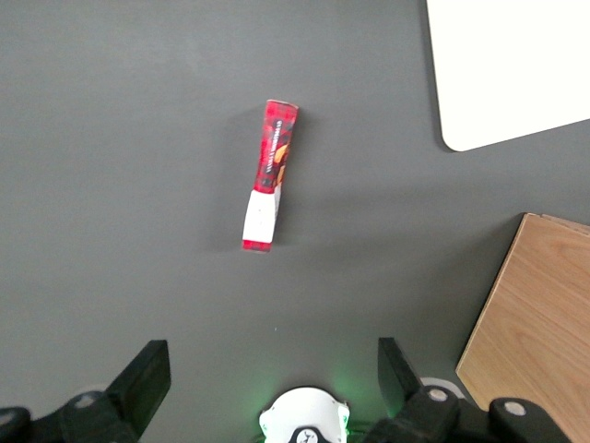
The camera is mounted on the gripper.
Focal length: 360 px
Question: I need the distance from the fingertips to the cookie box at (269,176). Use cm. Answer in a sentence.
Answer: It's 34.7cm.

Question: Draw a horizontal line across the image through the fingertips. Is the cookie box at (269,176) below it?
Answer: No.

